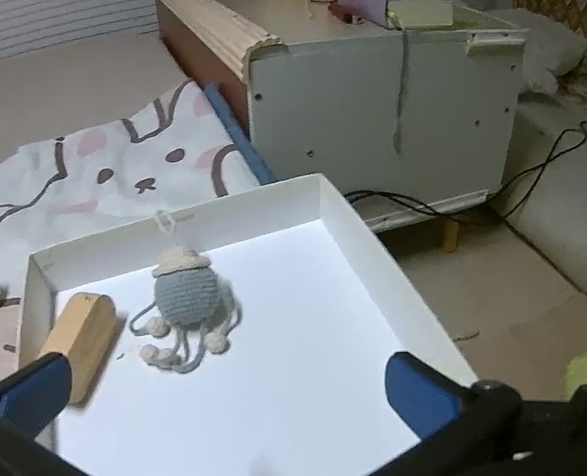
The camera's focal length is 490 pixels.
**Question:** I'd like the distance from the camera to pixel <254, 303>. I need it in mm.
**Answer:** 381 mm

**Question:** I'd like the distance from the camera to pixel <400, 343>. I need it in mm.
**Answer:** 344 mm

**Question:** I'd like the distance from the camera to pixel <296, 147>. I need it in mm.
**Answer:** 538 mm

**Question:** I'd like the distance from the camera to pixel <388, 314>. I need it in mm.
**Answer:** 358 mm

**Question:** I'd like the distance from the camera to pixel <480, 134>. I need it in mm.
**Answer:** 633 mm

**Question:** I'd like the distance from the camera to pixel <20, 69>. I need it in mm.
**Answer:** 925 mm

